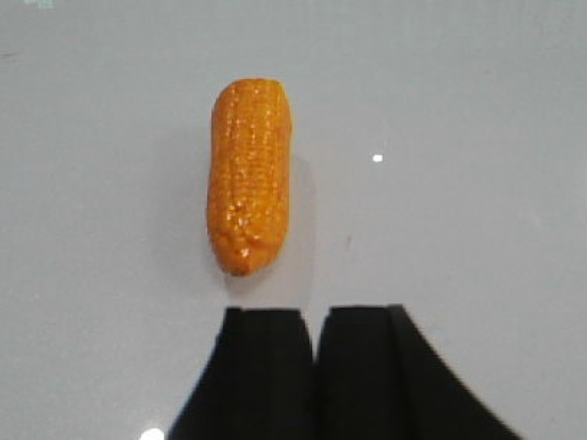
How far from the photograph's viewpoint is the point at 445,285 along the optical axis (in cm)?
32.9

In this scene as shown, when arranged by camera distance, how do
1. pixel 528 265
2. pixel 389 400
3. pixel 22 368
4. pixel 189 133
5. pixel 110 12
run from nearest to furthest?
pixel 389 400, pixel 22 368, pixel 528 265, pixel 189 133, pixel 110 12

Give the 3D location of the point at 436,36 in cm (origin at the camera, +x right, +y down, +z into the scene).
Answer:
(10.7, -13.7, 51.9)

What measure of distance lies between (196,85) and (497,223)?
0.230 meters

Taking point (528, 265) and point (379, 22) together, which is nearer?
point (528, 265)

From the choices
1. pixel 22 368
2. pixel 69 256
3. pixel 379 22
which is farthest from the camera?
pixel 379 22

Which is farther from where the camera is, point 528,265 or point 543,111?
point 543,111

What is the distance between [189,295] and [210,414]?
24.8 cm

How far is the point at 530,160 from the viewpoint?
397 mm

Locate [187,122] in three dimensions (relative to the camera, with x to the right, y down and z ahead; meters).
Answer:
(-0.067, -0.062, 0.447)

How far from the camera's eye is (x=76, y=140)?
0.438m

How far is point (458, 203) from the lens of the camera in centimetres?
37.2

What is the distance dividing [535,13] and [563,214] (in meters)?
0.244

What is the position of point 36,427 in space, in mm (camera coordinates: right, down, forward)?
(-99, 80, 284)

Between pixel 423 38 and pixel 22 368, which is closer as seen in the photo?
pixel 22 368

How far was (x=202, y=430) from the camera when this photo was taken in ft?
0.278

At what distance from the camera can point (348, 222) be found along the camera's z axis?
36.5 centimetres

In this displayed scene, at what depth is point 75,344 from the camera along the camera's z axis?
31.4 centimetres

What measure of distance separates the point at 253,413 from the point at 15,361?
25.1 centimetres

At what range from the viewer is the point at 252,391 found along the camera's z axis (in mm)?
92

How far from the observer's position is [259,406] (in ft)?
0.295

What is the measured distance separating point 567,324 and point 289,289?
12.2cm

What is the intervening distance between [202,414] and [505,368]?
0.751 feet
